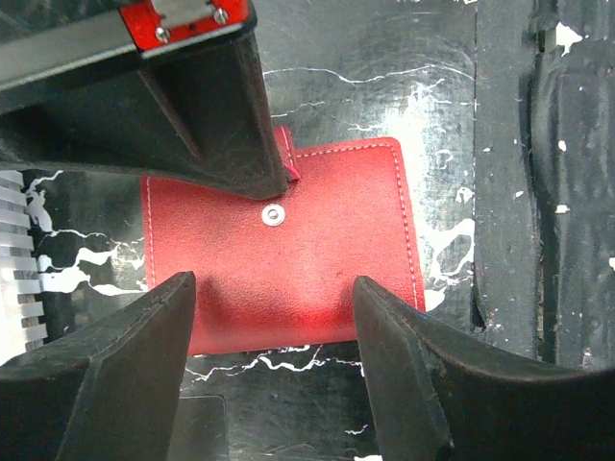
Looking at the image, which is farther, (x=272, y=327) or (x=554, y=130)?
(x=554, y=130)

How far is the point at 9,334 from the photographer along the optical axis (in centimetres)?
13.6

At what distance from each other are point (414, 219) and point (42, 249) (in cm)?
16.3

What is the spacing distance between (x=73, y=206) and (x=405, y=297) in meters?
0.15

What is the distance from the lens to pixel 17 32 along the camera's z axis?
0.06 meters

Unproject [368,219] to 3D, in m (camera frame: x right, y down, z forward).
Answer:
(0.023, -0.004, 0.163)

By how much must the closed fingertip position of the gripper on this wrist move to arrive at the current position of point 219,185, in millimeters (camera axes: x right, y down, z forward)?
(-16, -34, -12)

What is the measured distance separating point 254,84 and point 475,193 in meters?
0.13

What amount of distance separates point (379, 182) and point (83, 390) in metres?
0.13

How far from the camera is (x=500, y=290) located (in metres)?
0.18

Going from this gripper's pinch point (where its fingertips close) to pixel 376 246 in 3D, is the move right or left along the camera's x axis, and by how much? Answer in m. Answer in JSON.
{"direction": "right", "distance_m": 0.039}

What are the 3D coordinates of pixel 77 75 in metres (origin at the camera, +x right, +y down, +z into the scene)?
(-0.039, -0.026, 0.068)

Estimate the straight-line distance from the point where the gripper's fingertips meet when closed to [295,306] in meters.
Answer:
0.02

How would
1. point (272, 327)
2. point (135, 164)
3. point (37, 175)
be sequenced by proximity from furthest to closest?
point (37, 175)
point (272, 327)
point (135, 164)

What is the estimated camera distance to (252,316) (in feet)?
0.52

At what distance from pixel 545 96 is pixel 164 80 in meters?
0.17

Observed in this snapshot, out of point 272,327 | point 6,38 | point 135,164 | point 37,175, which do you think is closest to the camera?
point 6,38

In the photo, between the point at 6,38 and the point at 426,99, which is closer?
the point at 6,38

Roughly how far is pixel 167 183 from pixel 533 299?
16.1 cm

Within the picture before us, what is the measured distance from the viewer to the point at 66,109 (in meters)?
0.10

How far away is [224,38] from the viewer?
0.232 feet

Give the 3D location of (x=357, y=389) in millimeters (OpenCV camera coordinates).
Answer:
(20, 65, 171)

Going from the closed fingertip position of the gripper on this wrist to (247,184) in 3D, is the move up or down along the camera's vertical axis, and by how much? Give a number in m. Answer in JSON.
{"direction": "up", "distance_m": 0.035}

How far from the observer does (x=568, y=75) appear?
0.603ft

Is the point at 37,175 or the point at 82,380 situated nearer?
the point at 82,380

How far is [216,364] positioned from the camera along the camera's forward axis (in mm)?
172

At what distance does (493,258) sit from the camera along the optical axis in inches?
7.34
